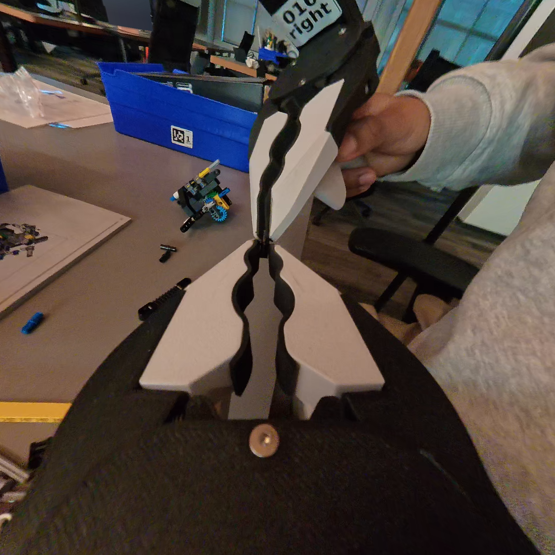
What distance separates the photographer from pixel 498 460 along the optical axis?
126mm

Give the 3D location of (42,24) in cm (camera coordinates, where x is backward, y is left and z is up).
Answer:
(-151.9, 153.9, 166.1)

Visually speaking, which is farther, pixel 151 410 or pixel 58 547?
pixel 151 410

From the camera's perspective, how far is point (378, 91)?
225.5cm

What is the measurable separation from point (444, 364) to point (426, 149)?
177 millimetres

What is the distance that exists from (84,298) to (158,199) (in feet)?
0.595

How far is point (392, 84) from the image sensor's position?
220.2 cm

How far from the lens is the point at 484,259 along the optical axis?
218.2cm

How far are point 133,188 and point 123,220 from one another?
88 millimetres

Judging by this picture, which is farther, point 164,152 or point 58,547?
point 164,152

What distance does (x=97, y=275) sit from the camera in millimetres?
220

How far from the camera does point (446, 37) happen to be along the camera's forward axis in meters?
4.187

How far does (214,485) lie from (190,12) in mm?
2849

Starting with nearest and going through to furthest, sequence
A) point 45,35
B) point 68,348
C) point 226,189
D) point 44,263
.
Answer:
point 68,348, point 44,263, point 226,189, point 45,35

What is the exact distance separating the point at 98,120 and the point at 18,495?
0.600 metres

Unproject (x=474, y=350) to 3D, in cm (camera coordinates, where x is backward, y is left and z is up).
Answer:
(-17.0, -12.6, -4.6)

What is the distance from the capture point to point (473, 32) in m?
4.059

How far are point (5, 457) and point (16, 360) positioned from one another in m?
0.057

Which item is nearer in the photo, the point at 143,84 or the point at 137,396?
the point at 137,396

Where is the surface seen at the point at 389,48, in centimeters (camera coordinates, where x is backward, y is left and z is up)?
(-425.9, -190.4, 395.9)

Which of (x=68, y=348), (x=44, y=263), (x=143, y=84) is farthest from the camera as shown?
(x=143, y=84)

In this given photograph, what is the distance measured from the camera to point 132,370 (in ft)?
0.219

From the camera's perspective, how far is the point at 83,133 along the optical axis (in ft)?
1.378
